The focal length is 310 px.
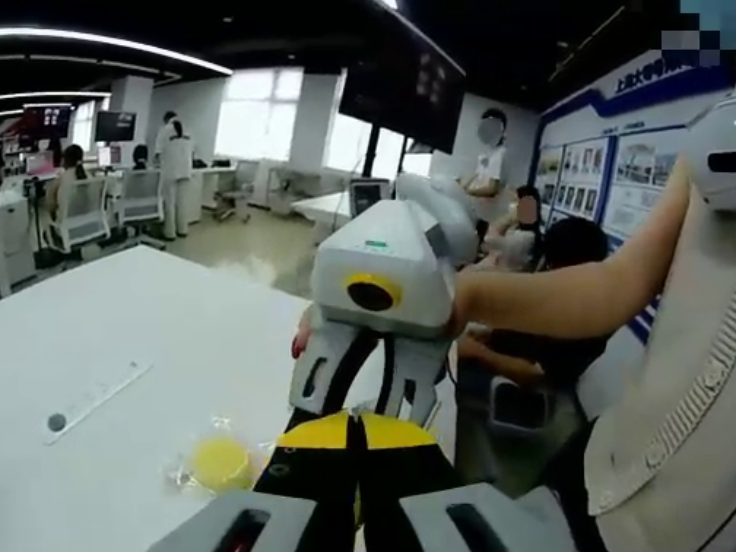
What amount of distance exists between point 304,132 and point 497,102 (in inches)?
123.85

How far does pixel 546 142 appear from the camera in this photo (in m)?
3.363

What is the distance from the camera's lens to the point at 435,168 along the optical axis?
4361mm

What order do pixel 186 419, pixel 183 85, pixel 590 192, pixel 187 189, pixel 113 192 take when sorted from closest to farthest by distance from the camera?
pixel 186 419 < pixel 590 192 < pixel 113 192 < pixel 187 189 < pixel 183 85

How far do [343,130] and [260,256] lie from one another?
265.7 cm

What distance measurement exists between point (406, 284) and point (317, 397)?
0.302 ft

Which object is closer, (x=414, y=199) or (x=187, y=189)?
(x=414, y=199)

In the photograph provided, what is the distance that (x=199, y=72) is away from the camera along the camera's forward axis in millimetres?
4468

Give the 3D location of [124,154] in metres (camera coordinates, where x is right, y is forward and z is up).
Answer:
(-2.890, 2.626, 1.453)

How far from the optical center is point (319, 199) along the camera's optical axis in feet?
8.789

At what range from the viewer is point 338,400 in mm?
191

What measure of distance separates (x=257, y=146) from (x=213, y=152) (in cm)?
97.0

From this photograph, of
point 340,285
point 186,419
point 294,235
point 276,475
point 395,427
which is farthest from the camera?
point 294,235

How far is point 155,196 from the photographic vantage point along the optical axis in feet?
8.335

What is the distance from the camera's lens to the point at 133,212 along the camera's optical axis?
2379mm

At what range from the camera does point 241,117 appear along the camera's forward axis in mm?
4777

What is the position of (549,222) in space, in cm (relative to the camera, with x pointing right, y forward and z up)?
(202.6, 297.6, 58.0)

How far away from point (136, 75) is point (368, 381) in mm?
7049

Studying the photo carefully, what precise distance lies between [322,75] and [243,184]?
230.7 centimetres

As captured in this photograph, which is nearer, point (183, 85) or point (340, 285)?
point (340, 285)

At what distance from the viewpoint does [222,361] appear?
560mm

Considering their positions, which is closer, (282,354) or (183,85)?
(282,354)

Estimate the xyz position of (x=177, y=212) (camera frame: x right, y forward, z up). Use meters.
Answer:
(-2.362, 3.262, 0.786)
